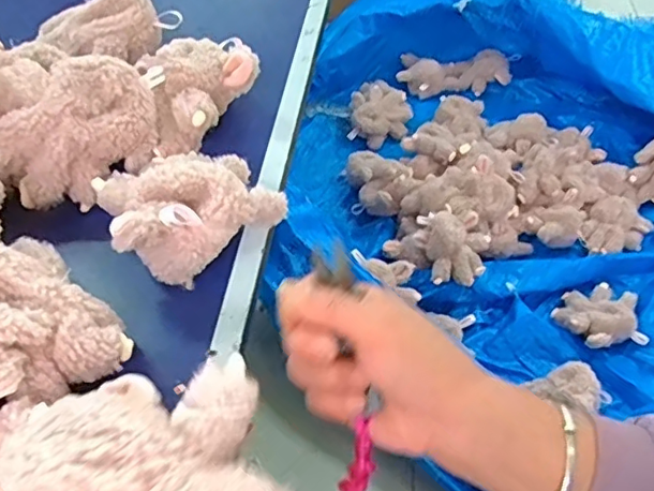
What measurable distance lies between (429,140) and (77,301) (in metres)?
0.906

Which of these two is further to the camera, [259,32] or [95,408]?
[259,32]

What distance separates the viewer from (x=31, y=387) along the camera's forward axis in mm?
352

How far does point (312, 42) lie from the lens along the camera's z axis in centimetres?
62.8

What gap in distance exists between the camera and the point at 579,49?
1.177 meters

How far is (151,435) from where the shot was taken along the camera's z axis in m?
0.258

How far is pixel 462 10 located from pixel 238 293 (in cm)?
105.1

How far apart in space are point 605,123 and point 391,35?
1.630 feet

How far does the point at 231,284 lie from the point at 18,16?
51.9 centimetres

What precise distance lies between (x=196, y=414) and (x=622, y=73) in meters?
1.123

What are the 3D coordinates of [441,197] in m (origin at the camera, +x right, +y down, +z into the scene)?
(0.196, -0.082, 1.048)

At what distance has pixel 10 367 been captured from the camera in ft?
1.090

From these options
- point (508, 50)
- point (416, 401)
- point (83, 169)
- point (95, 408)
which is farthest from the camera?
point (508, 50)

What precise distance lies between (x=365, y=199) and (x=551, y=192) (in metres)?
0.344

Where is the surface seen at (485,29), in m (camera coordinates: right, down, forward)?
(0.338, -0.462, 1.304)

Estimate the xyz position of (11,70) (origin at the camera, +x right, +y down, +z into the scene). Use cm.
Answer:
(-23.9, -13.3, 46.2)

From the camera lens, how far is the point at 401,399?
32.7 centimetres

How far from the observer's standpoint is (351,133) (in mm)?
1290

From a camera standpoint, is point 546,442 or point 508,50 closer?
point 546,442

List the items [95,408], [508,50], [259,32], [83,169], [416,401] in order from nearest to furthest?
[95,408], [416,401], [83,169], [259,32], [508,50]

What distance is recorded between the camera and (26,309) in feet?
1.154

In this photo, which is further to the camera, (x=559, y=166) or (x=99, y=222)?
(x=559, y=166)

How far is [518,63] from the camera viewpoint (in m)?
1.314
